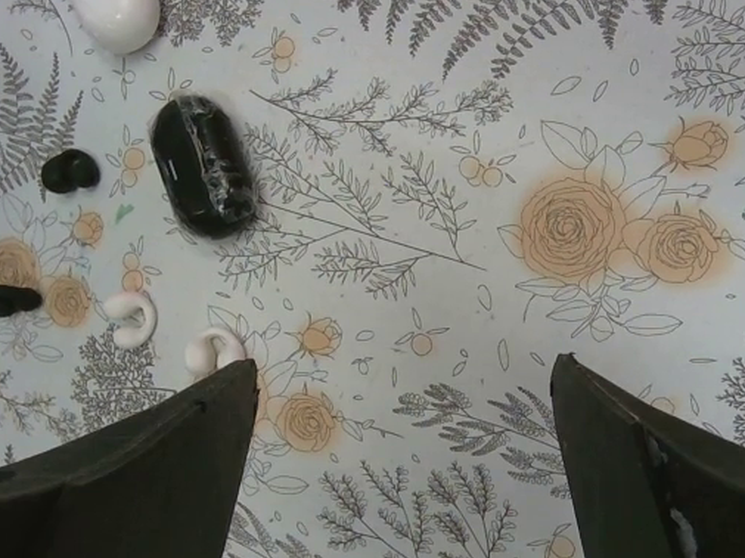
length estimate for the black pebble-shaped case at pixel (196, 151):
6.5 cm
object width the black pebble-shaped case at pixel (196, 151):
3.7 cm
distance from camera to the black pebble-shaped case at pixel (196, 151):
24.9 cm
